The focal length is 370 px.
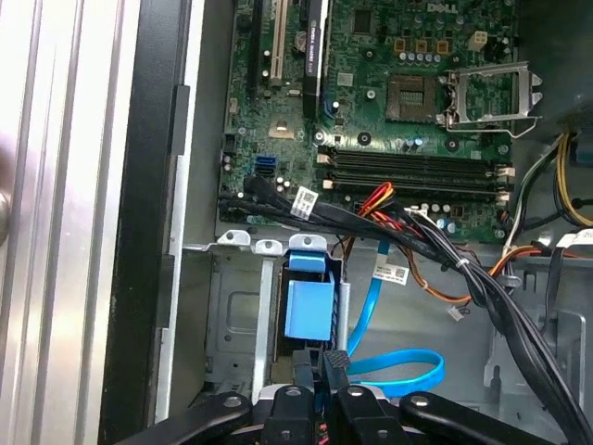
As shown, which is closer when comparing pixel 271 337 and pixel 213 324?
pixel 271 337

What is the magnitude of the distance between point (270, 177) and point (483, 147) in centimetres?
18.3

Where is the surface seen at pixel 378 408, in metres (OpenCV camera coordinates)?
(0.024, 0.051, 0.104)

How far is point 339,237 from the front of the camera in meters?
0.262

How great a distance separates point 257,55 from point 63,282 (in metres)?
0.268

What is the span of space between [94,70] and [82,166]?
3.61 inches

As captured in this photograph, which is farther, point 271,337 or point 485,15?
point 485,15

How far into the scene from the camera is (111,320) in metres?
0.154

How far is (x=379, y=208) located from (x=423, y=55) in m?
0.161

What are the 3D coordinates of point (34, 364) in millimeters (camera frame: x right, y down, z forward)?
(-235, 125, 330)

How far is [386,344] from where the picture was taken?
0.320 meters

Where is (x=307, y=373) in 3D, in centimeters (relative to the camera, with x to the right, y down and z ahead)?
(0.5, 5.6, 14.0)

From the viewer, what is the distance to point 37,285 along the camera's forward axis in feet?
1.096

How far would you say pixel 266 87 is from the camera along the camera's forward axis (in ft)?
1.043

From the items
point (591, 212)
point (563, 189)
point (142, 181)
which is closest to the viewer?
point (142, 181)

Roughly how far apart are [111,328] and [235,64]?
251mm

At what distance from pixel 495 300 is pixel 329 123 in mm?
187

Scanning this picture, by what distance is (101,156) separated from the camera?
339mm

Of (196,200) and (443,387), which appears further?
(443,387)

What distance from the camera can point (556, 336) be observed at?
0.942 feet

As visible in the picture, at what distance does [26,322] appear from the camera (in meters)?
0.333

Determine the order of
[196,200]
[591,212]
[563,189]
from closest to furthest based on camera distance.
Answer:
[196,200]
[563,189]
[591,212]

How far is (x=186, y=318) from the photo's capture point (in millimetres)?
254
